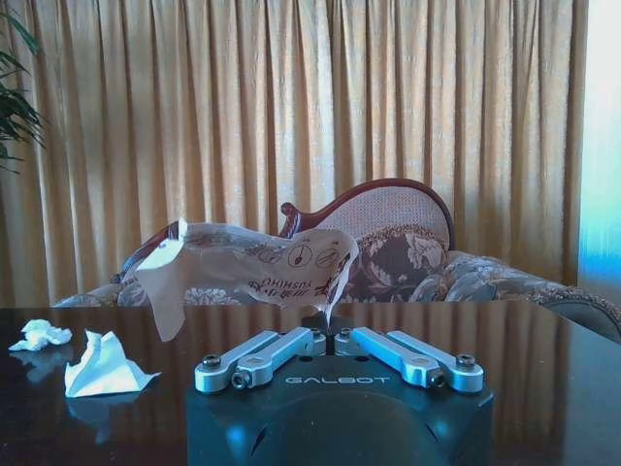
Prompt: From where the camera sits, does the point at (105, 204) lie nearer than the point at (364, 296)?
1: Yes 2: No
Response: 2

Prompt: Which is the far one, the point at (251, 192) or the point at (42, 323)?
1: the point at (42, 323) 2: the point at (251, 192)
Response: 2

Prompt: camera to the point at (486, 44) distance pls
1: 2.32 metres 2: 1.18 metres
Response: 1

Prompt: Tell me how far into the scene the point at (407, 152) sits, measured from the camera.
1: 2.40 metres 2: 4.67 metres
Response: 1

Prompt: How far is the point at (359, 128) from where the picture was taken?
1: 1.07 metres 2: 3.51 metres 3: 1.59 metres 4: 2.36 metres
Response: 4

